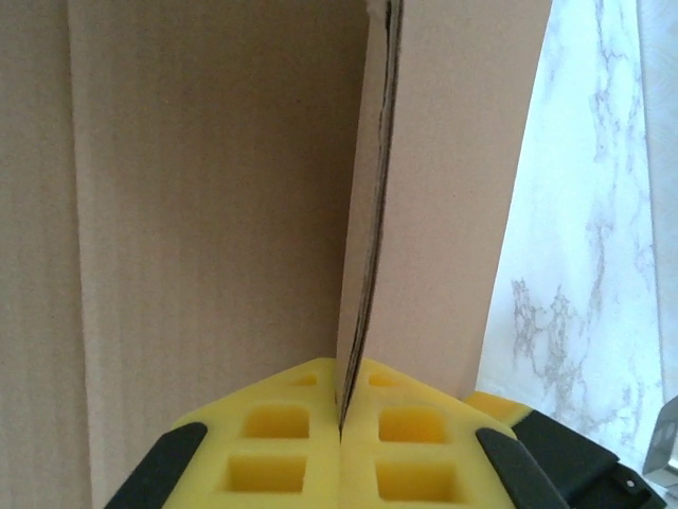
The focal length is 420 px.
Estimate depth: pixel (515, 205). I need it in centimetres.
=> 24.3 cm.
Can you see whether the marble table at (593, 265) or the paper box at (212, 212) is farther from the camera?
=> The marble table.
How much is the distance from pixel (282, 32) to the marble table at (593, 265) (centimetres)?
=> 29.5 cm.
Tell me which of pixel (542, 89) and pixel (221, 214) sits nearer to the lens.
=> Pixel (221, 214).
Depth to pixel (282, 32), please. I need it in centimetres.
=> 12.2 cm.
How much distance lies between pixel (142, 172) and the paper box at (212, 212), point to point (centimetres)?
=> 2.4 cm.
Give the depth of pixel (288, 209) relative to the camera. I need it in centimetres.
=> 13.4 cm.
